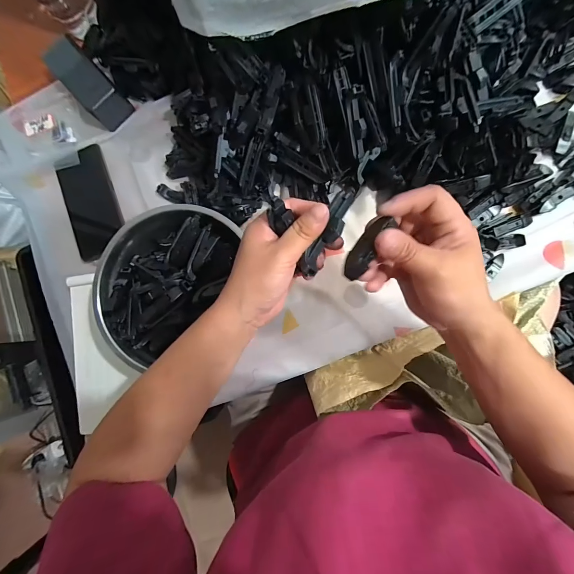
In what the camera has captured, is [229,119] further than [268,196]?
No

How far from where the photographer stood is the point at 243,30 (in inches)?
10.54

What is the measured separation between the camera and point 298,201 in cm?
23.9

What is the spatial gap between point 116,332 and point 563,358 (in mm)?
917

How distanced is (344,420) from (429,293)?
163mm

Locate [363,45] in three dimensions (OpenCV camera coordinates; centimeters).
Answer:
(8.1, -25.4, 30.2)

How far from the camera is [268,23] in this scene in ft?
0.858

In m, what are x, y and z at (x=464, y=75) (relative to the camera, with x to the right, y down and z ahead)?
(0.199, -0.237, 0.322)

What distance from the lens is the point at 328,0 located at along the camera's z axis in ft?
0.781

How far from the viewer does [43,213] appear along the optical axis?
448mm

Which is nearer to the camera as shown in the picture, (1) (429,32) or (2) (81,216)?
(1) (429,32)

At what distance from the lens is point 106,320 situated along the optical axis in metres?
0.349

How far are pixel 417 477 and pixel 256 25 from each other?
407mm

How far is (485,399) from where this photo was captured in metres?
0.256

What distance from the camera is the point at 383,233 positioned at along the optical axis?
0.652 ft

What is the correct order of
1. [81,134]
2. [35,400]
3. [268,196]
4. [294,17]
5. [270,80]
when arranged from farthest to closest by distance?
[35,400]
[81,134]
[268,196]
[270,80]
[294,17]

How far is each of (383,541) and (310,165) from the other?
35.9 cm

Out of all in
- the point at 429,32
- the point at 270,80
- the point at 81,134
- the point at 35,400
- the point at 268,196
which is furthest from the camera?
the point at 35,400

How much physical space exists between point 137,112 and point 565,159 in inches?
23.18

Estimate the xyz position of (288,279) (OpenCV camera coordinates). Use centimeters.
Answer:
(0.1, -0.6, 23.0)

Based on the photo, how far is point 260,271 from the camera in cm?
22.1

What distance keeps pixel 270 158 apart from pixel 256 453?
384 millimetres
